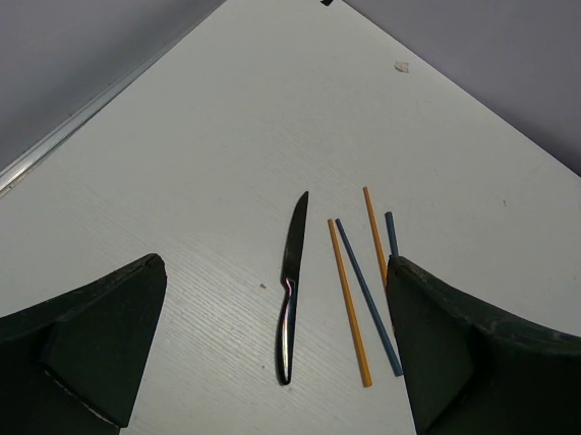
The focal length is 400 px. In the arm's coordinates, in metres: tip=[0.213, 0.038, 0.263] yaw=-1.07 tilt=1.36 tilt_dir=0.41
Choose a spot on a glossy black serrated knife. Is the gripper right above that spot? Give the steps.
Glossy black serrated knife: pixel (297, 228)
Going straight down, the gripper lands at: (180, 351)
Gap right in the picture ≈ 0.114 m
Gap up in the picture ≈ 0.140 m
Picture right, in the arm's axes = (cos(yaw), sin(yaw)) = (cos(-1.07), sin(-1.07)) = (0.480, -0.877)
Picture up, in the arm's axes = (-sin(yaw), cos(yaw)) = (0.877, 0.480)
Move = gap right · picture right + gap up · picture up = 0.114 · (0.480, -0.877) + 0.140 · (0.877, 0.480) = (0.178, -0.033) m
Goal = tip + move = (0.213, 0.038) + (0.178, -0.033) = (0.391, 0.005) m
Length of the move = √(0.178² + (-0.033)²) = 0.181 m
Lined up (within 0.02 m)? 0.181 ≥ 0.02, so no
